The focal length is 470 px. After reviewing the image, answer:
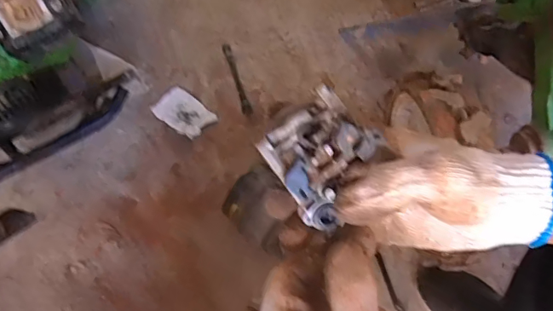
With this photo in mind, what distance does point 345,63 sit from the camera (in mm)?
1097

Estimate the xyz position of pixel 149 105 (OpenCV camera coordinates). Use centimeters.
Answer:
(-27.9, -11.0, 105.7)

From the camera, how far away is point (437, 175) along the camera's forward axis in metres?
0.26

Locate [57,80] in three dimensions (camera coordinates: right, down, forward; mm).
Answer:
(-427, -146, 945)

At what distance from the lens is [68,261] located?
0.89 m

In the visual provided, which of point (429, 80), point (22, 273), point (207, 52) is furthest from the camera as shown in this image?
point (207, 52)

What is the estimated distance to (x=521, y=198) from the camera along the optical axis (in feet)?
0.94

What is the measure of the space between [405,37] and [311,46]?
0.712ft

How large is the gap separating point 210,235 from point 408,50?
61.5 cm

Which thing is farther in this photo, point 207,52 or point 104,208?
point 207,52

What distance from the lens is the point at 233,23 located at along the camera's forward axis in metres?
1.17

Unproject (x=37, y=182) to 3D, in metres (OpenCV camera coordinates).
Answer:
(-0.483, 0.056, 0.971)

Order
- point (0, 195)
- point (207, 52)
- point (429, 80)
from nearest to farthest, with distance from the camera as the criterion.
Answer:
1. point (429, 80)
2. point (0, 195)
3. point (207, 52)

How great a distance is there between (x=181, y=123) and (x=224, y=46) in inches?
9.30

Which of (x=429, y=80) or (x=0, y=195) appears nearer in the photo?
(x=429, y=80)

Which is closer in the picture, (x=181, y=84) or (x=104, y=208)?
(x=104, y=208)

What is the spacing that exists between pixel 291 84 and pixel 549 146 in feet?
1.81

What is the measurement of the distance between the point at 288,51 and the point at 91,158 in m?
0.50

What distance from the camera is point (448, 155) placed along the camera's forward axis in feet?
0.88

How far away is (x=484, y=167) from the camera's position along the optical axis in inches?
10.81

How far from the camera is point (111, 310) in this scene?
32.43 inches

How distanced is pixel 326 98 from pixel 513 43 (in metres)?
0.66

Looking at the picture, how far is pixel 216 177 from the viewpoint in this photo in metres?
0.96
